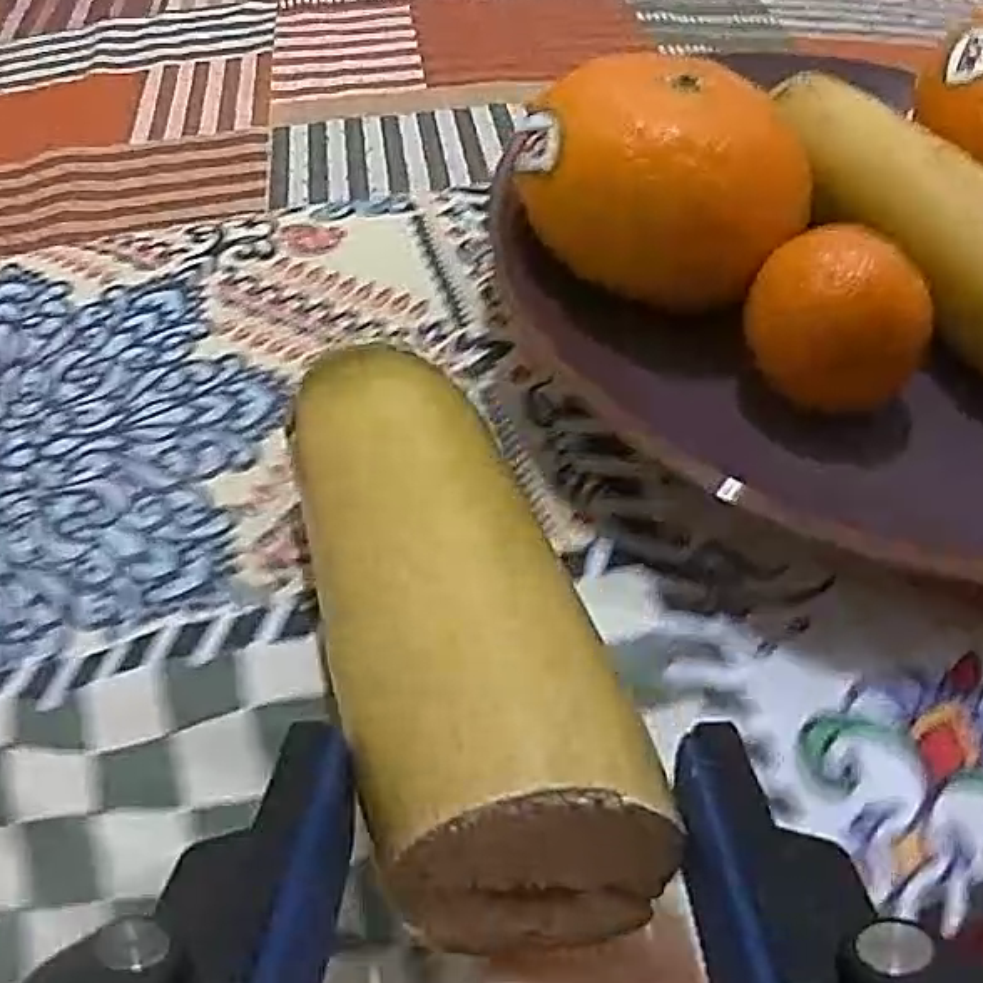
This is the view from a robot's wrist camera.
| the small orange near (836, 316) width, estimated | 4 cm. |
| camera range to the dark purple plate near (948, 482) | 19 cm. |
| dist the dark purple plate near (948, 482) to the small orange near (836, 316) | 4 cm. |
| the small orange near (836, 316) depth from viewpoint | 18 cm. |
